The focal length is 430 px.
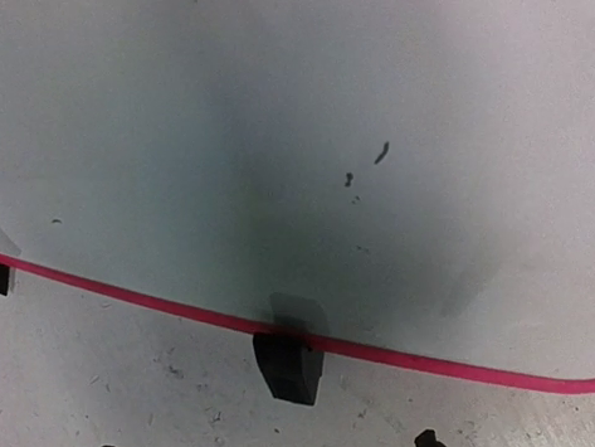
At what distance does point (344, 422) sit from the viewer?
0.436ft

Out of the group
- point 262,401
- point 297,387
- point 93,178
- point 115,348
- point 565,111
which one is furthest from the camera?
point 115,348

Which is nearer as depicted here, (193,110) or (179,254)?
(193,110)

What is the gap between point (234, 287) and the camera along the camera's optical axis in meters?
0.106

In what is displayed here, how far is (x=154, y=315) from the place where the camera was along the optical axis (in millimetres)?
160

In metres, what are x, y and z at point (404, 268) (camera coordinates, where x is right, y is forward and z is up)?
(0.020, 0.081, -0.008)

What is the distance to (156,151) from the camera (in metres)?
0.077

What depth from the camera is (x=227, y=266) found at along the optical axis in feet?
0.327

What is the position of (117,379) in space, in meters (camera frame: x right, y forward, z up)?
(-0.074, 0.160, -0.064)

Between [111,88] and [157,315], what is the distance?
0.362 ft

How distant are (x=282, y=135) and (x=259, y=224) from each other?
23mm

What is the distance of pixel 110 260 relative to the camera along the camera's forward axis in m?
0.118

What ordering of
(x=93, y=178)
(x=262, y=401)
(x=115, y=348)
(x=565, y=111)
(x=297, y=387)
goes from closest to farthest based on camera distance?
(x=565, y=111) < (x=93, y=178) < (x=297, y=387) < (x=262, y=401) < (x=115, y=348)

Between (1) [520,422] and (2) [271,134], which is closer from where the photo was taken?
(2) [271,134]

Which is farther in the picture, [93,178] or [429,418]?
[429,418]

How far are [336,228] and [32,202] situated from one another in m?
0.087

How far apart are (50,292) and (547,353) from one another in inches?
7.73

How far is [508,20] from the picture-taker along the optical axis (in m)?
0.043

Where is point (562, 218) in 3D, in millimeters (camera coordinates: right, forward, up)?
(43, 61, 1)

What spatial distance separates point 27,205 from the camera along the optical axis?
0.360ft

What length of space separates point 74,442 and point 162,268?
12.1 centimetres

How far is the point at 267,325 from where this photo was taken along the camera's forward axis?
115 millimetres

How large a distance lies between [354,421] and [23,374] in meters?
0.163
